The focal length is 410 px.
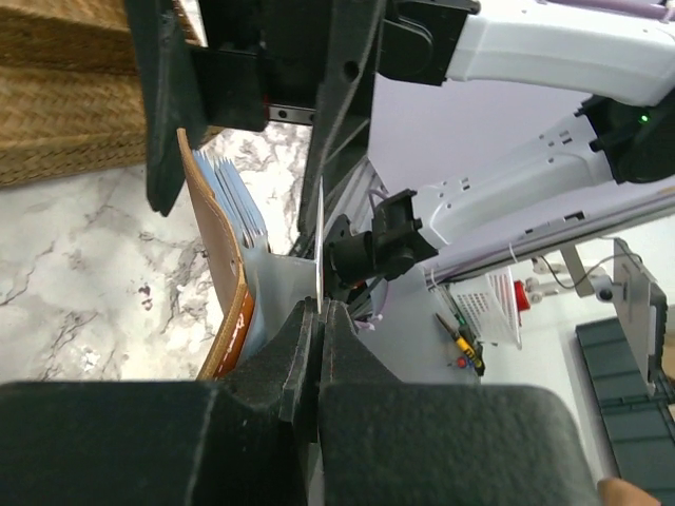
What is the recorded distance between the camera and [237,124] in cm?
26.3

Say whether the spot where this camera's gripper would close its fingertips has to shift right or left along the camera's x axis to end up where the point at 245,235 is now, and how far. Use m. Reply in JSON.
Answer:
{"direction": "left", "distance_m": 0.026}

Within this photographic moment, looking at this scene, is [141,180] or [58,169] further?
[141,180]

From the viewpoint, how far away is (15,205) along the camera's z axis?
263 millimetres

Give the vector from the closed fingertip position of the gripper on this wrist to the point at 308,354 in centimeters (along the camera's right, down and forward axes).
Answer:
(-0.1, 0.3, -5.4)

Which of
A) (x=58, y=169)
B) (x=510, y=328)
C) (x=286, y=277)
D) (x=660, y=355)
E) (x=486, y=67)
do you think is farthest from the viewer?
(x=510, y=328)

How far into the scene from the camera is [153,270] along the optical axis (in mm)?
334

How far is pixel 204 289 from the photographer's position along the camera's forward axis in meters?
0.37

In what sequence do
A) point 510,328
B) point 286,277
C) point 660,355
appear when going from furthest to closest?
point 510,328 > point 660,355 > point 286,277

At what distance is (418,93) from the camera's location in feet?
2.31

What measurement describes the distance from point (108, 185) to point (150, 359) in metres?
0.14

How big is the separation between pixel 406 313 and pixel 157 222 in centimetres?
49.3

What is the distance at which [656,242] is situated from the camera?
2.37m

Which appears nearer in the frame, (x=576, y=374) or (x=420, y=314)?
(x=420, y=314)

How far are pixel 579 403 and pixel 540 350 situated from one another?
1.458 feet

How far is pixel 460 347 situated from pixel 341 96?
2.641ft

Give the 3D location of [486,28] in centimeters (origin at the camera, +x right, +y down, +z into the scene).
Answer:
(9.9, -15.5, 27.7)

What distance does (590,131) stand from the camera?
0.38m

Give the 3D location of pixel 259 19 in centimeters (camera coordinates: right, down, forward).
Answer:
(-4.4, -12.8, 22.0)

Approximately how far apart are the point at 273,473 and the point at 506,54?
322 millimetres

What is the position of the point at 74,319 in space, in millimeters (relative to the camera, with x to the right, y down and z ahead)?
(-177, 41, 271)

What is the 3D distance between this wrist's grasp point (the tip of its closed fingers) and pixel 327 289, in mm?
383

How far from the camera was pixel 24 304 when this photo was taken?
9.81 inches

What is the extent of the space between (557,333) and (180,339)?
115.49 inches

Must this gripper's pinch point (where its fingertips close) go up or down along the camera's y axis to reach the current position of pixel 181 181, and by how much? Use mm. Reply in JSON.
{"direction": "up", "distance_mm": 63}

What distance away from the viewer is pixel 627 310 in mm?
811
